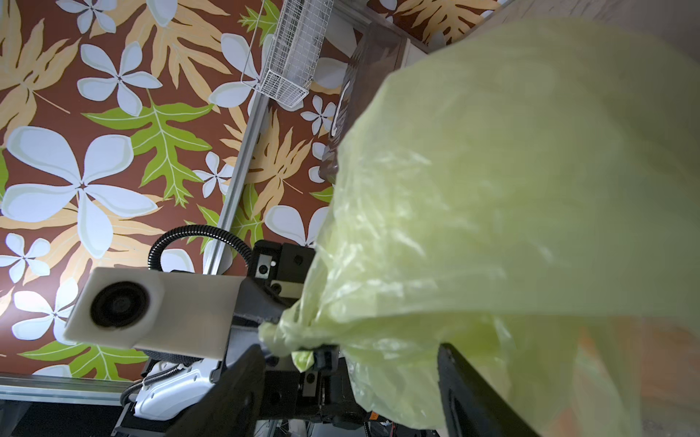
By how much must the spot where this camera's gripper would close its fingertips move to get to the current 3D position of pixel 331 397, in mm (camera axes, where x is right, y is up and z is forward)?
(-13, -67, 77)

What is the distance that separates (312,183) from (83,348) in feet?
2.11

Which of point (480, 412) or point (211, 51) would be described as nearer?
point (480, 412)

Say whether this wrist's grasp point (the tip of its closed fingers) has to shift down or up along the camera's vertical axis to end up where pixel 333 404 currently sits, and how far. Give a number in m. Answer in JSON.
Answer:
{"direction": "down", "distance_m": 0.071}

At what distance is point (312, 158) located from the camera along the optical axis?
687mm

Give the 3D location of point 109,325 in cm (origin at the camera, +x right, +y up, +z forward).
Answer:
(-11.5, -4.8, 11.8)

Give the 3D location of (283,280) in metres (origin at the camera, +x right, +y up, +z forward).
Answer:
(-0.046, -0.042, 0.175)

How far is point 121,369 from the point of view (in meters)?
0.59

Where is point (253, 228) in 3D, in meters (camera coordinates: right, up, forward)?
(-0.253, -0.026, 0.657)

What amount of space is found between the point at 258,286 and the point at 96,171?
650mm

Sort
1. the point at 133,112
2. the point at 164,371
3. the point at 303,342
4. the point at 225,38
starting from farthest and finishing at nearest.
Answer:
the point at 225,38, the point at 133,112, the point at 164,371, the point at 303,342

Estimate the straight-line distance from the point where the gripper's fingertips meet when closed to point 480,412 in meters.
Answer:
0.05

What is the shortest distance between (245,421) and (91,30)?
78.3 cm

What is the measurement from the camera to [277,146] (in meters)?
0.65

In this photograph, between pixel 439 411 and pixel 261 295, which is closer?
pixel 439 411

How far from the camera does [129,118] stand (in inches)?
21.45

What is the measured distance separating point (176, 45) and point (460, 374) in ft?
2.50

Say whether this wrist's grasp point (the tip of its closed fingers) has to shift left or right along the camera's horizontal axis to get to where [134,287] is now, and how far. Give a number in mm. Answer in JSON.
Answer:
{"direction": "left", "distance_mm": 111}

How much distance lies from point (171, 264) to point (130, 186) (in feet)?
0.62

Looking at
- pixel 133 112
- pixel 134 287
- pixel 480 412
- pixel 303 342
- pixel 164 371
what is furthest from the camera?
pixel 133 112

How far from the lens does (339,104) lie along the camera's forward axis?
2.027 ft

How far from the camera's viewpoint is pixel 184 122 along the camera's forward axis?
1.895 feet

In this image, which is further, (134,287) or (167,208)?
(167,208)

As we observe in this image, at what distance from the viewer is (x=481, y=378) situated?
0.07m

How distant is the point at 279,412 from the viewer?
148 millimetres

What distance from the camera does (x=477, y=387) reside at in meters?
0.07

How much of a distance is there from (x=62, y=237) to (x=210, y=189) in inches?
12.02
